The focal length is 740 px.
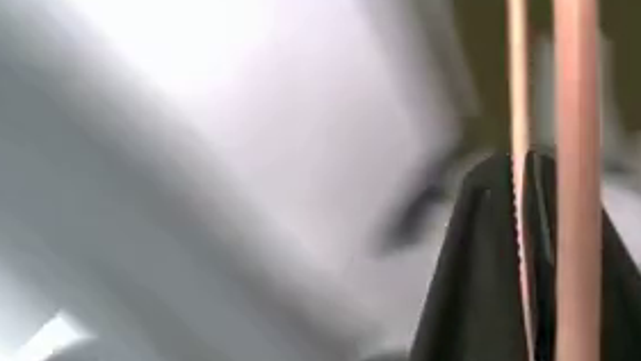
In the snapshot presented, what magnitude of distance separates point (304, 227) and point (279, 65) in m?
0.33

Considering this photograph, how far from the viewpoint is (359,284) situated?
1.23 meters

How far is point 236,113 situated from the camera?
1.44 meters

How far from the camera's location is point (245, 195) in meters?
1.37

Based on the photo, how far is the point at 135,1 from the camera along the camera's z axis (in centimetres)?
162.0

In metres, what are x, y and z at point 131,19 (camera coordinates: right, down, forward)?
(-0.375, -0.326, 1.607)

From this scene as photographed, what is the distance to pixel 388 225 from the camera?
1.24 meters

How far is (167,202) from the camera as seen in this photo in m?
1.39

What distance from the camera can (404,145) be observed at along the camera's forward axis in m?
1.29

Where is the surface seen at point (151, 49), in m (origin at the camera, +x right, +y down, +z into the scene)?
(-0.325, -0.260, 1.560)

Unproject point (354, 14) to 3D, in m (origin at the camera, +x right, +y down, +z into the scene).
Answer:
(0.070, -0.314, 1.428)

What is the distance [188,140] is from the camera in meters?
1.46

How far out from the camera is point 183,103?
1.49 meters

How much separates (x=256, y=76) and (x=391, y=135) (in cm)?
30.7
